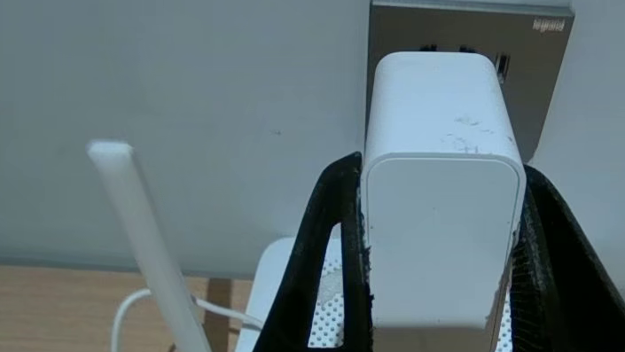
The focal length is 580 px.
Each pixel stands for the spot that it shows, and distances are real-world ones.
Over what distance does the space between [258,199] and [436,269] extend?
22.7 centimetres

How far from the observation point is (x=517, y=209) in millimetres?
102

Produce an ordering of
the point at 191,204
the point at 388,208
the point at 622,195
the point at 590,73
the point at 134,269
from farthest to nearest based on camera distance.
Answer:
1. the point at 134,269
2. the point at 191,204
3. the point at 622,195
4. the point at 590,73
5. the point at 388,208

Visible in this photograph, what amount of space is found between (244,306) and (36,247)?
0.458 ft

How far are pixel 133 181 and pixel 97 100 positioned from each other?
0.409 feet

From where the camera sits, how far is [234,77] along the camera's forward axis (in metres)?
0.28

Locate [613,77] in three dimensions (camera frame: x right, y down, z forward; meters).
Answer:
(0.138, -0.045, 0.251)

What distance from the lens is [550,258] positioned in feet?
0.31

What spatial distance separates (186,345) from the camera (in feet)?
0.88

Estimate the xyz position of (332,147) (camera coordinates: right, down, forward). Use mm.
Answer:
(11, -14, 301)

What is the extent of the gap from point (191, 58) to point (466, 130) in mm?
200

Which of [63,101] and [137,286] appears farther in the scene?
[137,286]

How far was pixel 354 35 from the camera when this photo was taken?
259mm

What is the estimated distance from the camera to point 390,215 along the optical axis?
0.348ft

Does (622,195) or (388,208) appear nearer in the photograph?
(388,208)

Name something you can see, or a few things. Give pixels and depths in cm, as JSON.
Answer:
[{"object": "wall socket", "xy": [538, 74], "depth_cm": 24.7}, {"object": "adapter", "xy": [441, 203], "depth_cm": 10.3}]

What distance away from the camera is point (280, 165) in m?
0.31

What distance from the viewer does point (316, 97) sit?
0.28 metres
